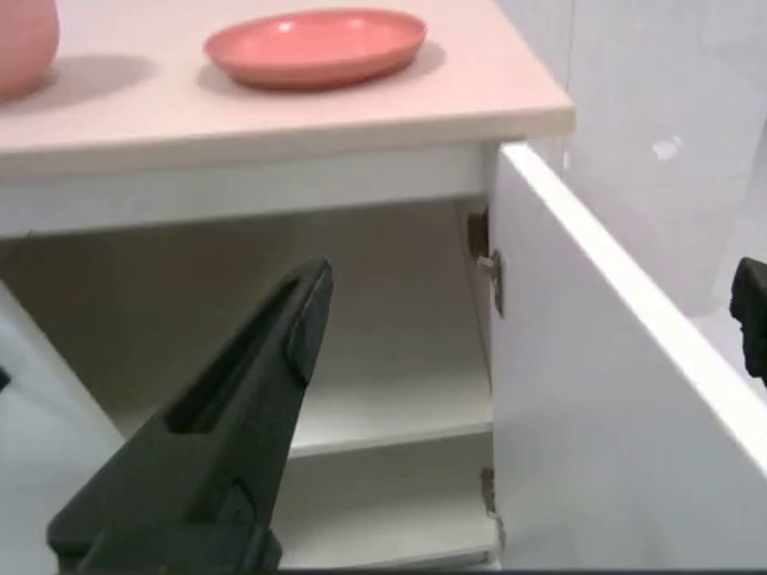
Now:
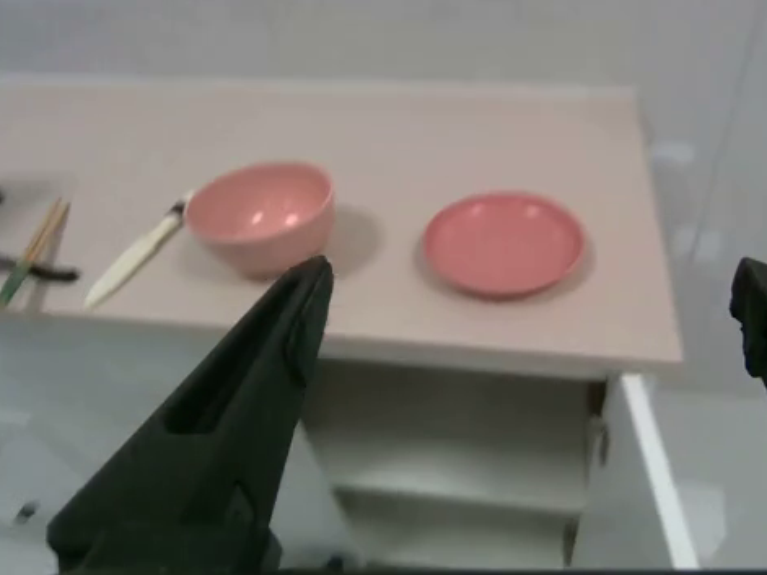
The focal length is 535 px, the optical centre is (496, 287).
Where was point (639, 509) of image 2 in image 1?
[553, 288]
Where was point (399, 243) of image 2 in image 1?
[178, 67]
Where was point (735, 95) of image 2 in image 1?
out of view
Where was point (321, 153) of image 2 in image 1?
[70, 23]
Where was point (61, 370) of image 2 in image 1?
out of view
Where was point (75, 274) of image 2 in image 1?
out of view
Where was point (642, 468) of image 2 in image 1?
[546, 218]
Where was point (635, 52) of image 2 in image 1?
out of view
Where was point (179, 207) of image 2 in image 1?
out of view
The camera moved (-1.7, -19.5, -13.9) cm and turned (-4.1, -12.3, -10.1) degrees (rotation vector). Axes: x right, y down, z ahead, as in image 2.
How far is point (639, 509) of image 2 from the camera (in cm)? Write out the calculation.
Same point in image 1: (553, 288)
Lens distortion: small
Without the rotation = (553, 288) rotated by (4.1, 12.3, 10.1) degrees = (676, 270)
Shift in y = 270 − 509 = -239 px
Pixels from centre = 270 − 287 = -17 px
Depth = (focal length × move down − pixels from centre × move ahead) / shift = (535 × (-19.5) − (-17) × (-13.9)) / (-239) = (-10432.5 − 236.3) / (-239) = -10668.8 / (-239) = 44.6 cm
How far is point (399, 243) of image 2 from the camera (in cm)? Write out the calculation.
Same point in image 1: (178, 67)
Lens distortion: small
Without the rotation = (178, 67) rotated by (4.1, 12.3, 10.1) degrees = (352, 3)
Shift in y = 3 − 243 = -240 px
Pixels from centre = 3 − 287 = -284 px
Depth = (focal length × move down − pixels from centre × move ahead) / shift = (535 × (-19.5) − (-284) × (-13.9)) / (-240) = (-10432.5 − 3947.6) / (-240) = -14380.1 / (-240) = 59.9 cm
